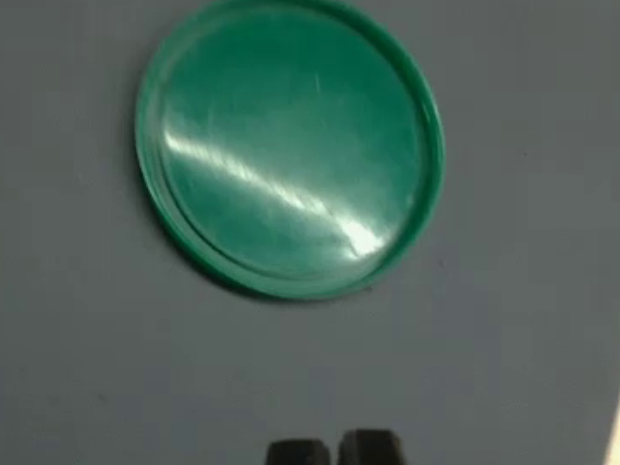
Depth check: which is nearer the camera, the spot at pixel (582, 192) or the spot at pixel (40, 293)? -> spot at pixel (40, 293)
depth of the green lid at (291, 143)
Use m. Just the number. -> 0.284
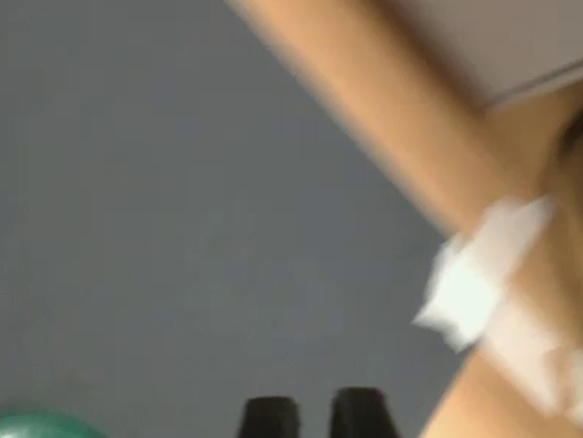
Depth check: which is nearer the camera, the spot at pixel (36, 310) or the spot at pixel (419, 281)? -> spot at pixel (36, 310)
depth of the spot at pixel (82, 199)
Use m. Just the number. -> 0.362
